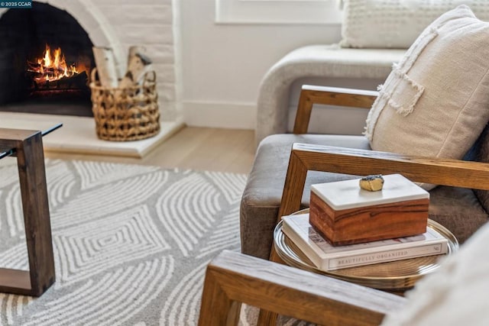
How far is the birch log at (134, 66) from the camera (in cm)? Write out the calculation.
Opposite edges: (136, 46), (125, 87)
Physical size ≈ 22.6 cm
Size in pixels = √((136 - 125)² + (87 - 46)²) = 42 px
Focal length ≈ 560 px
Distance = focal length × physical size / size in pixels = 560 × 22.6 / 42 = 301.3 cm
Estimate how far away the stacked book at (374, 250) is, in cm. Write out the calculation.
Opposite edges: (282, 231), (448, 249)
Physical size ≈ 29.6 cm
Size in pixels = √((448 - 282)² + (249 - 231)²) = 167 px
Distance = focal length × physical size / size in pixels = 560 × 29.6 / 167 = 99.3 cm
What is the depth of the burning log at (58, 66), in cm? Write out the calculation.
Opposite edges: (26, 71), (87, 71)
Physical size ≈ 23.6 cm
Size in pixels = 87 - 26 = 61 px
Distance = focal length × physical size / size in pixels = 560 × 23.6 / 61 = 216.7 cm
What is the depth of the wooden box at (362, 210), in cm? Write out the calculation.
Opposite edges: (309, 217), (429, 201)
Physical size ≈ 21.5 cm
Size in pixels = √((429 - 309)² + (217 - 201)²) = 121 px
Distance = focal length × physical size / size in pixels = 560 × 21.5 / 121 = 99.5 cm
